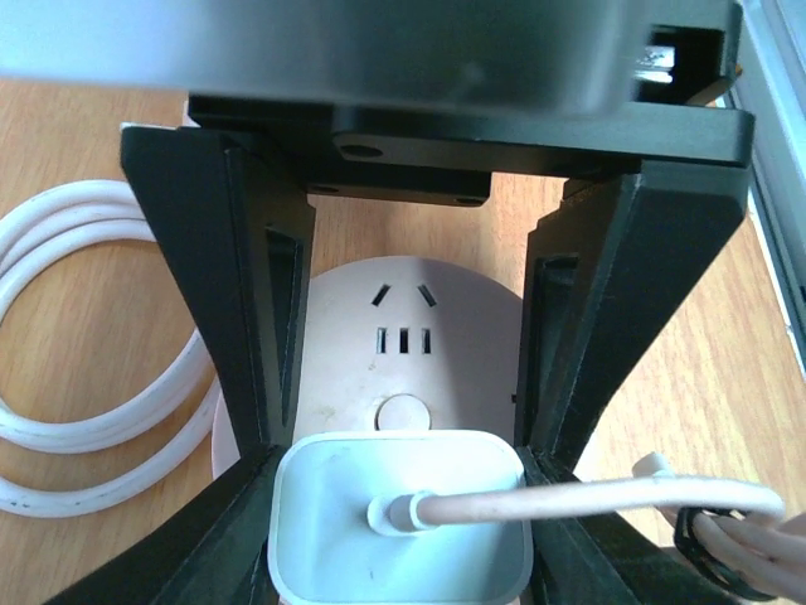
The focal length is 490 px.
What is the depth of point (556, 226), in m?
0.115
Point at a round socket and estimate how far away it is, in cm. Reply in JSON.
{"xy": [403, 315], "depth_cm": 14.2}
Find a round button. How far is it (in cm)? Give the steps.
Pixel: (403, 414)
Edge pixels: (375, 412), (428, 412)
Apparent size = 428 − 375 = 53 px
Real size ≈ 1.4 cm
Depth = focal length × real size ÷ apparent size = 490 × 1.4 ÷ 53 = 12.9 cm
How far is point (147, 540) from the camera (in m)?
0.060
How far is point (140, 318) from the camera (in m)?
0.173
